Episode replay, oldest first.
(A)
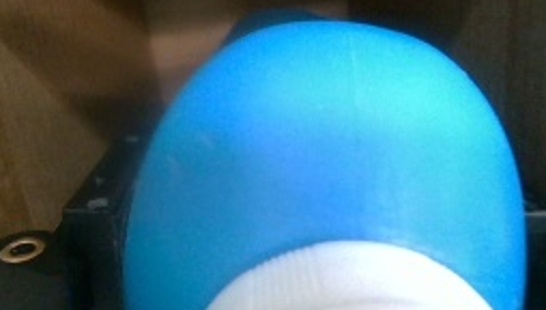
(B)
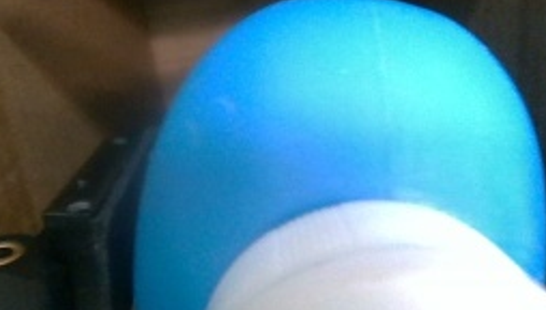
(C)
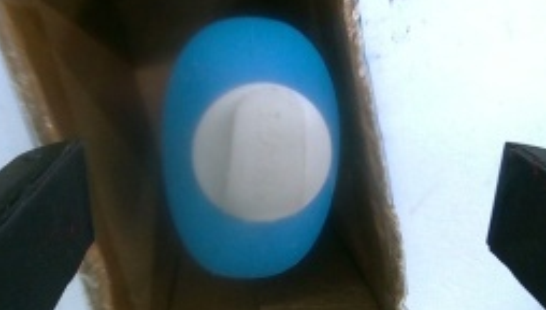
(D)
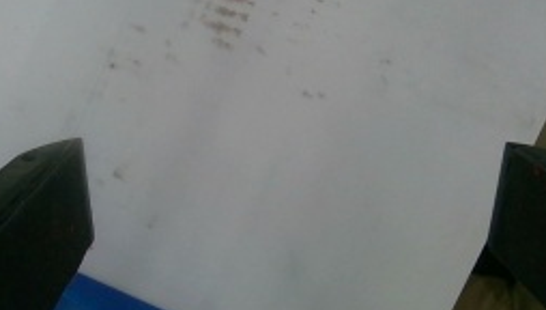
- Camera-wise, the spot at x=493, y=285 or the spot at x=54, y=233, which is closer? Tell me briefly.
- Looks like the spot at x=54, y=233.
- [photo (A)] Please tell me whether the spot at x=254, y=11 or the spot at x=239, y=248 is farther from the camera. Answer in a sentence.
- My answer is the spot at x=254, y=11.
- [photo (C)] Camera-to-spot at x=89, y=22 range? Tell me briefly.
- 20.8 cm.
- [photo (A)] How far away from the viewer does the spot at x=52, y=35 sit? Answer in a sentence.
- It's about 10.7 cm away.
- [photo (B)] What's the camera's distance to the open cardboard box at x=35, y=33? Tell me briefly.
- Looks like 9.6 cm.
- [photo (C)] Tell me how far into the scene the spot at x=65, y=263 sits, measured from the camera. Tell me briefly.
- 8.5 cm, roughly.
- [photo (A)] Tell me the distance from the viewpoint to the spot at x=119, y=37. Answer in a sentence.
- It's 16.3 cm away.
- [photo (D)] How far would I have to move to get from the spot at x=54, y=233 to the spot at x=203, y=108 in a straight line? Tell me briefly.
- Looks like 25.2 cm.
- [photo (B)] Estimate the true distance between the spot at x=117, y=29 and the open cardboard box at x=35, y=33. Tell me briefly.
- approx 6.2 cm
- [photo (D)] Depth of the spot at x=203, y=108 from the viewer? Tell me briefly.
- Around 32.7 cm.
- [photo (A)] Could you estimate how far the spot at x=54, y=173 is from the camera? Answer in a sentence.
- The depth is 9.1 cm.
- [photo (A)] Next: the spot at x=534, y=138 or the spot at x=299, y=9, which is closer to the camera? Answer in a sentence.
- It looks like the spot at x=534, y=138 is nearer.
